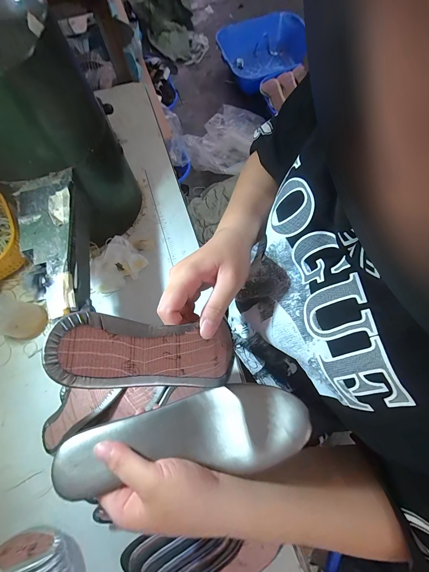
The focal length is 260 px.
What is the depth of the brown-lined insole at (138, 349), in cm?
22.1
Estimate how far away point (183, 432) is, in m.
0.233
